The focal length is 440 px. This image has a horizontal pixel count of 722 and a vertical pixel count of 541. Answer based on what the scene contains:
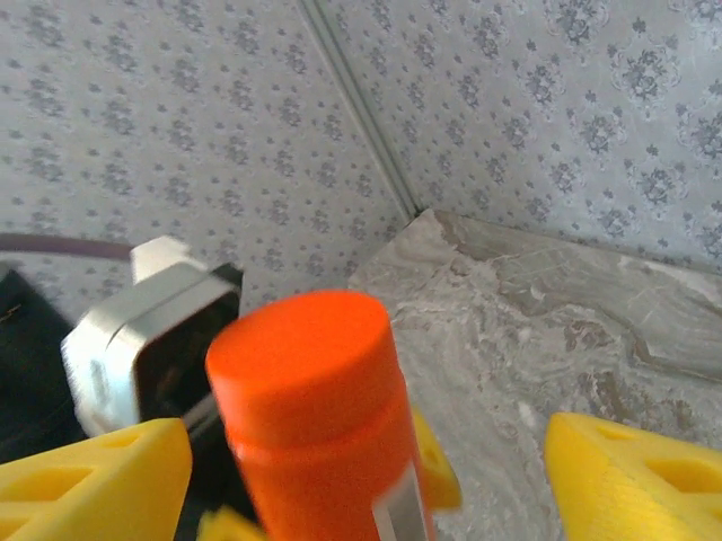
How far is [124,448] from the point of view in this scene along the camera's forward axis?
0.253 feet

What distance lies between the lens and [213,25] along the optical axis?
0.663 metres

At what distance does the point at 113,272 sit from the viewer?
0.673m

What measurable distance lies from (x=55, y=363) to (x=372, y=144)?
742 millimetres

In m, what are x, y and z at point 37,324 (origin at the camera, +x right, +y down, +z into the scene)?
(-0.134, 0.022, 0.180)

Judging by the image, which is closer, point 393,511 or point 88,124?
point 393,511

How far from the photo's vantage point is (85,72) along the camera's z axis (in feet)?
1.951

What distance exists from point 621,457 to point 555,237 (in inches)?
26.03

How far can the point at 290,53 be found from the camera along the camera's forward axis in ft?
2.403

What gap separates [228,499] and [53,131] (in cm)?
64.4

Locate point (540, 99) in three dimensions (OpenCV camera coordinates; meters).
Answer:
(0.216, -0.207, 0.529)

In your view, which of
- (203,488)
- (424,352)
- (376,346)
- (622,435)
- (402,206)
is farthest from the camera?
(402,206)

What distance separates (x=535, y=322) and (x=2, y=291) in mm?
527

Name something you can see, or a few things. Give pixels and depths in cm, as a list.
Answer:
- bottle (317, 418): 9.9 cm

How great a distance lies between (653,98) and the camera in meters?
0.430

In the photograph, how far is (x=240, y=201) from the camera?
29.61 inches

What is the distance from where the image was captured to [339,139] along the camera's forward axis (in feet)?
2.685

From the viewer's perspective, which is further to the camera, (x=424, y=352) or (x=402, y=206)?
(x=402, y=206)
